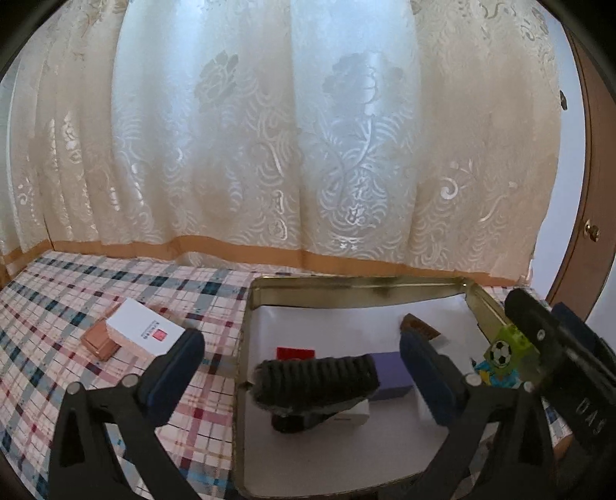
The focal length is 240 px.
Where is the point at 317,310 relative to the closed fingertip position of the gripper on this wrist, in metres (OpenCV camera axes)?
(0.018, 0.017, 0.125)

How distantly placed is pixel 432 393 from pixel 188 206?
0.35 m

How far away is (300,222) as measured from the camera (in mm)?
307

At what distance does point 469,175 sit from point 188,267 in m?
0.42

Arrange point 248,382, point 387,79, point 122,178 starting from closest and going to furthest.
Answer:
point 248,382 → point 387,79 → point 122,178

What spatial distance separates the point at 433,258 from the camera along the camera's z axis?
1.034 ft

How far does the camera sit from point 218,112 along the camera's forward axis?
0.23m

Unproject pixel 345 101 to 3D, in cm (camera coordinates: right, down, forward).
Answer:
(4.9, -18.1, 21.5)

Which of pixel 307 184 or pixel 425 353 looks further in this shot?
pixel 307 184

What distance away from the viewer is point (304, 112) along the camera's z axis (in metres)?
0.23

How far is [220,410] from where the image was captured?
15.2 cm

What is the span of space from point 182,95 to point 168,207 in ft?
0.56

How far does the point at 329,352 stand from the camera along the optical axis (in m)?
0.21

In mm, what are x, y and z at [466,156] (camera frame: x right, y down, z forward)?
(219, -142, 231)

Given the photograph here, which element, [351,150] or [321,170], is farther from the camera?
[321,170]

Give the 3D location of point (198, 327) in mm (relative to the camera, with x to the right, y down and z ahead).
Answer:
(-109, 68, 228)

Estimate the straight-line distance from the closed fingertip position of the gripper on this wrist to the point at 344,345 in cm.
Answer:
10.6

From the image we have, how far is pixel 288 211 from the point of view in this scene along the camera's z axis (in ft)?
0.95

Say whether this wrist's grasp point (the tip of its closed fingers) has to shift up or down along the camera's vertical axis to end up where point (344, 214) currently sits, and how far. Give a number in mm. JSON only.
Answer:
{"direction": "up", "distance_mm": 97}

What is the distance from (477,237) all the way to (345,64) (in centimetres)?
30.5

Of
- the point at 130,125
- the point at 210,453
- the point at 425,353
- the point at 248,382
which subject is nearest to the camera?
the point at 425,353

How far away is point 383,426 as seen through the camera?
0.471 feet

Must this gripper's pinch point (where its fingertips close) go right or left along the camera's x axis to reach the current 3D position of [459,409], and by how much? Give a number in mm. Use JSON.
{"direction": "right", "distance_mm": 51}

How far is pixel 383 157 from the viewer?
23.9cm

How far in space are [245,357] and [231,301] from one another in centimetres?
10.4

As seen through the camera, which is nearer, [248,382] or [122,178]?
[248,382]

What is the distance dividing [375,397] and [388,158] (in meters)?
0.24
